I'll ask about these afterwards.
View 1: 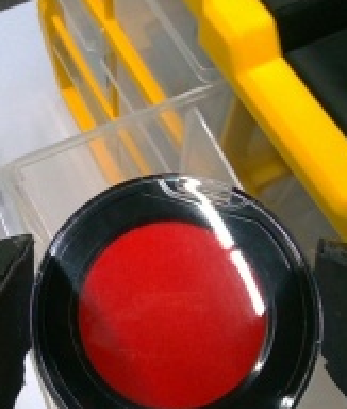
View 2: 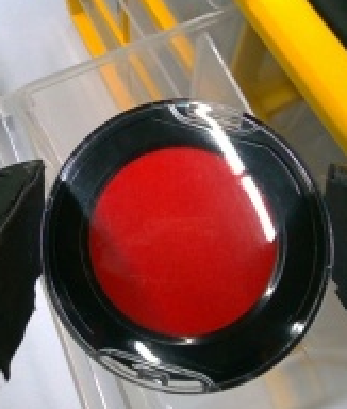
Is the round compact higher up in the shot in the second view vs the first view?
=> yes
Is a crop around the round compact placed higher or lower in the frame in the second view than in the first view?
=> higher
